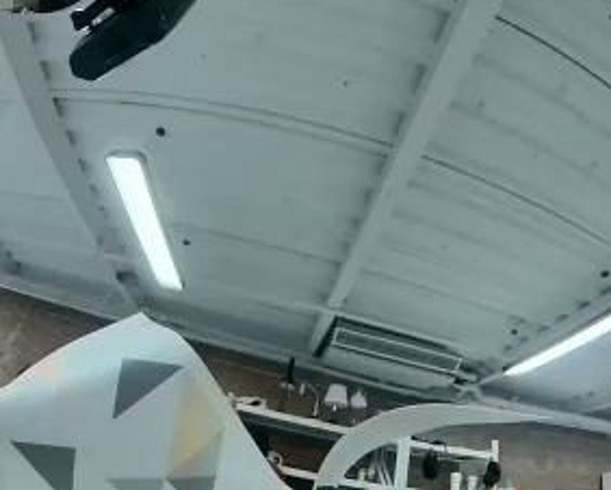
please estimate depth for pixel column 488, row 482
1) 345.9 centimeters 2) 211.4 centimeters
2

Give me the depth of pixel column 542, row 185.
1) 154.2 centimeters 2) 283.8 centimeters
1

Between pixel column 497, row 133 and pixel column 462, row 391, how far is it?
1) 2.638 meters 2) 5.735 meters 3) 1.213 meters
1

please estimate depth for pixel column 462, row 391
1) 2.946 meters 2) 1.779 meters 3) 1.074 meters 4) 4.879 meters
1

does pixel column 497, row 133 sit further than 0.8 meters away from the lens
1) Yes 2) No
1

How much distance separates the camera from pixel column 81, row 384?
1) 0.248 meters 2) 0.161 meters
1

